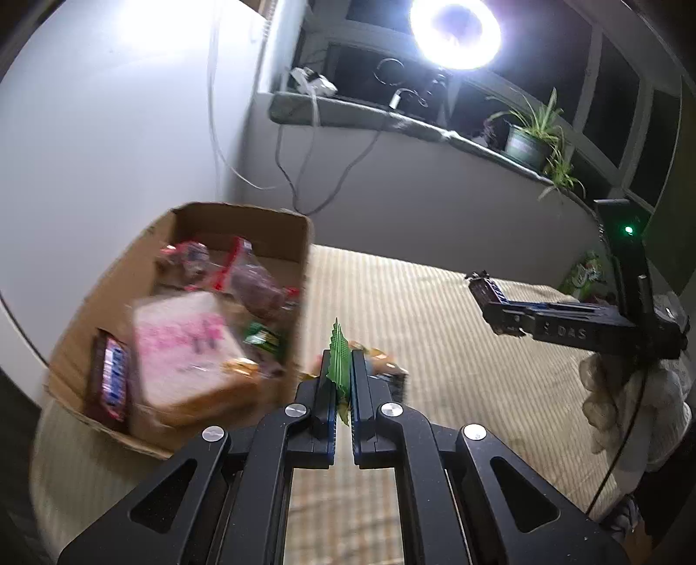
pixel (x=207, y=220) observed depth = 11.3 in
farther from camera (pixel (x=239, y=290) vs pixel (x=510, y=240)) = pixel (x=510, y=240)
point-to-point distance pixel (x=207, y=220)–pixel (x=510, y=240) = 32.0 in
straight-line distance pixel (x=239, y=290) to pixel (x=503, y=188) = 28.4 in
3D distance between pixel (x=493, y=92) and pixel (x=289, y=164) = 48.4 in
